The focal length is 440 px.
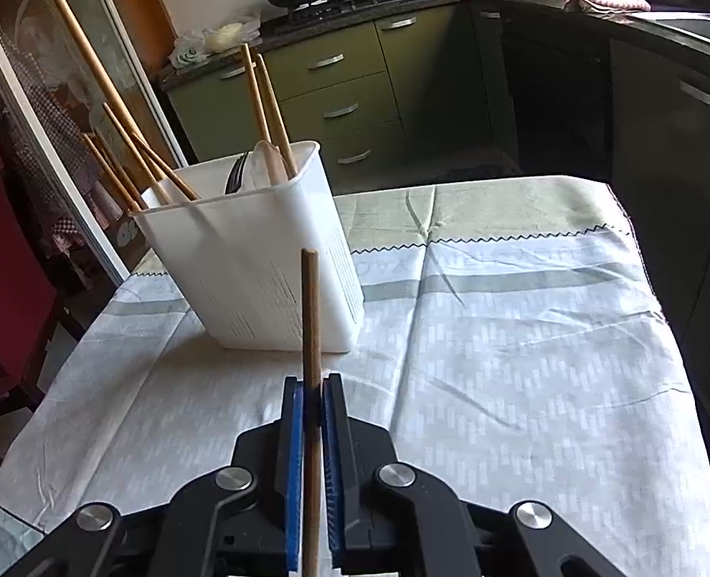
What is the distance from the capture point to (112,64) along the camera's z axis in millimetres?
1167

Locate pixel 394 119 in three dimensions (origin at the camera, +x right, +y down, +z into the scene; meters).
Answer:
(0.176, -0.697, 1.737)

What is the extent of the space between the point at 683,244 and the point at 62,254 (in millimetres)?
1766

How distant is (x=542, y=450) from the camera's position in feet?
0.806

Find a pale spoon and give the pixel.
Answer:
(265, 165)

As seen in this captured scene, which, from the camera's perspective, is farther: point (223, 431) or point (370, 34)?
point (370, 34)

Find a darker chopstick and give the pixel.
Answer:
[308,386]

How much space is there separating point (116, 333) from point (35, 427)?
14.6 centimetres

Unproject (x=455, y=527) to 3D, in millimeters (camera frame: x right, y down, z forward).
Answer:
(19, 42, 69)

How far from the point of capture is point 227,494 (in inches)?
2.95

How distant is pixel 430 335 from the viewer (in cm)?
34.1

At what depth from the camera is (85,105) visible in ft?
3.206

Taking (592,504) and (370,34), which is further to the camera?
(370,34)

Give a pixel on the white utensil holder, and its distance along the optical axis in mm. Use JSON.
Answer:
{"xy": [265, 272], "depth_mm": 298}

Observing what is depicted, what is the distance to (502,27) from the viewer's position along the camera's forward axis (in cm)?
124.9

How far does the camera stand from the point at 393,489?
78mm

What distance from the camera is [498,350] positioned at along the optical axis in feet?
1.023

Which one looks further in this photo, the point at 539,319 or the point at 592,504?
the point at 539,319

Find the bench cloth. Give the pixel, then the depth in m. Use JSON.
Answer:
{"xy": [523, 351], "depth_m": 0.305}

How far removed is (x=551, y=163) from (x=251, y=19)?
1.365 metres

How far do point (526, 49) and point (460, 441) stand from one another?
1331 millimetres
